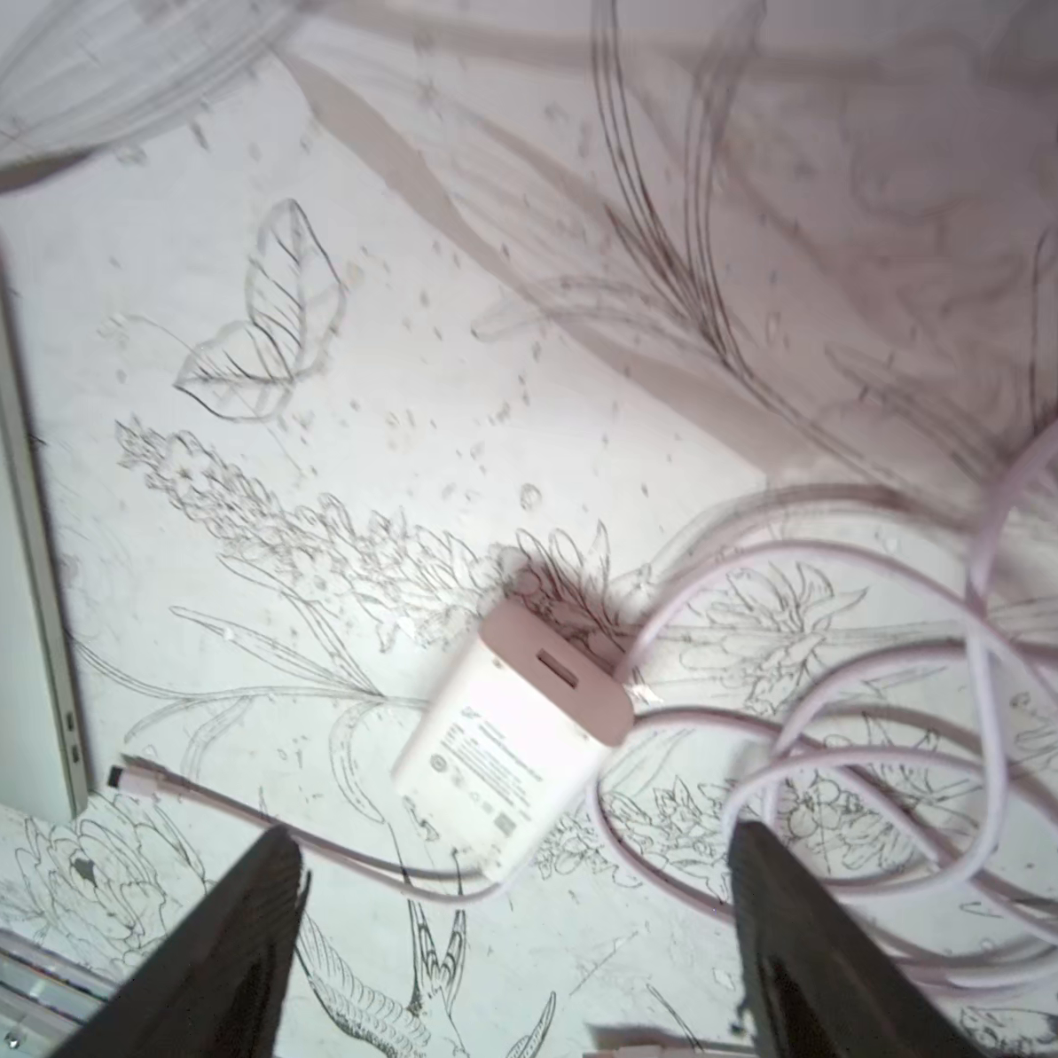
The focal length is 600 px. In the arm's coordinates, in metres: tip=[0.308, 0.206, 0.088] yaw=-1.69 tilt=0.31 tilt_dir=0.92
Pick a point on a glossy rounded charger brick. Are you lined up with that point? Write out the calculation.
Glossy rounded charger brick: pixel (504, 736)
Spot straight below the gripper: (592, 626)
Gap right in the picture ≈ -0.018 m
Gap up in the picture ≈ -0.018 m
Picture right, in the arm's axes = (cos(yaw), sin(yaw)) = (cos(-1.69), sin(-1.69)) = (-0.119, -0.993)
Picture up, in the arm's axes = (-sin(yaw), cos(yaw)) = (0.993, -0.119)
Move = gap right · picture right + gap up · picture up = -0.018 · (-0.119, -0.993) + (-0.018) · (0.993, -0.119) = (-0.016, 0.020) m
Target = tip + move = (0.308, 0.206) + (-0.016, 0.020) = (0.292, 0.226) m
Distance to move = √((-0.016)² + 0.020²) = 0.026 m
Lined up (within 0.02 m)? 0.026 ≥ 0.02, so no
